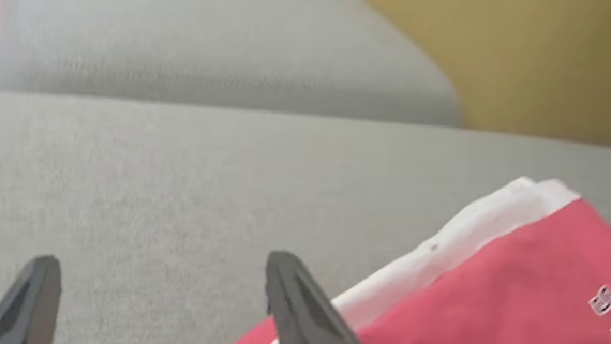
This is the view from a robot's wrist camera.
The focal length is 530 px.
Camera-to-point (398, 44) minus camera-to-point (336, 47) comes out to 10.5 centimeters.
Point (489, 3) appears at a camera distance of 77.4 centimeters.
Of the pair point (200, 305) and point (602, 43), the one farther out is point (602, 43).
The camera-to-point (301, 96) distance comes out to 61.2 centimeters.
